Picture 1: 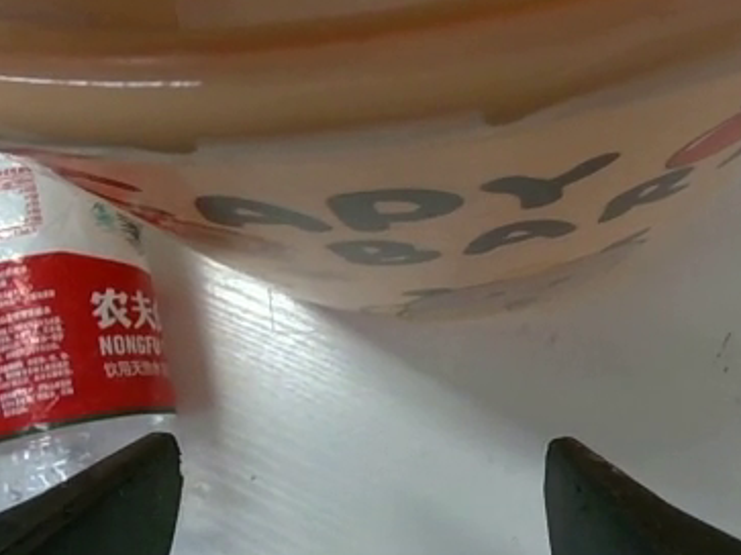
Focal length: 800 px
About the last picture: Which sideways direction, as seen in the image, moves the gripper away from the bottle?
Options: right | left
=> right
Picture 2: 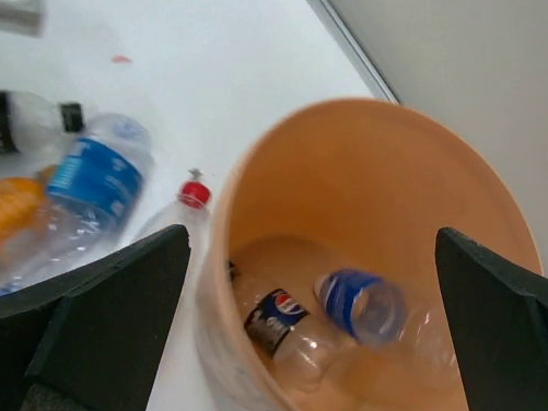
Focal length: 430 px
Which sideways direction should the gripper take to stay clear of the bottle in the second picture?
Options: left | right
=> left
